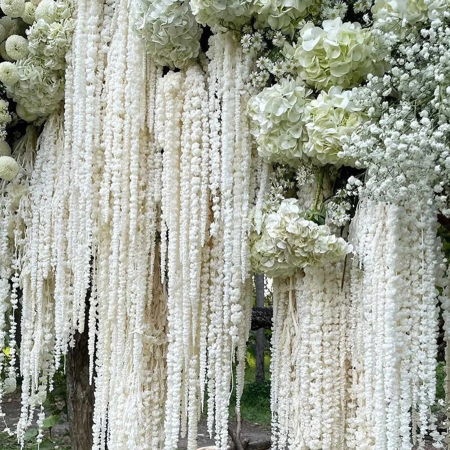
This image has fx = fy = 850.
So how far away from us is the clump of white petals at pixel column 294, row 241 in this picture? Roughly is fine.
1.6 m
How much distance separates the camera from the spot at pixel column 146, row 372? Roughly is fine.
1.8 m
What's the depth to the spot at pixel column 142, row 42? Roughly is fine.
1.7 m
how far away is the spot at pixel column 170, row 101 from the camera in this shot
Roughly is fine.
1.7 m
